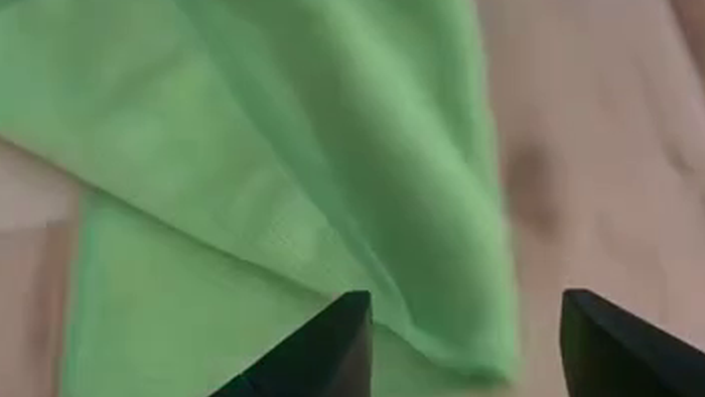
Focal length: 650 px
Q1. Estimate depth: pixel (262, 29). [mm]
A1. 247

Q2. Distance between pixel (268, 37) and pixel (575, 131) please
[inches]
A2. 4.6

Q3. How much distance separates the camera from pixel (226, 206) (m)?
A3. 0.224

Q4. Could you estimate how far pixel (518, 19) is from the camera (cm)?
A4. 24.0

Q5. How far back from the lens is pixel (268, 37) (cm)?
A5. 24.5

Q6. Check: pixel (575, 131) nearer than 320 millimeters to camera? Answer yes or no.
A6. Yes

